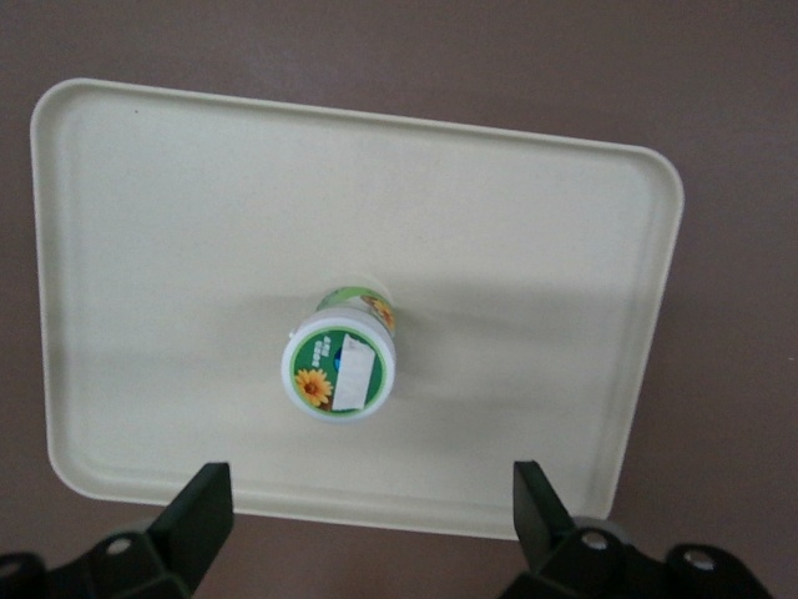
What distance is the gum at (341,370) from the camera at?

22.5 cm

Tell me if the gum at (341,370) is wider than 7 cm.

no

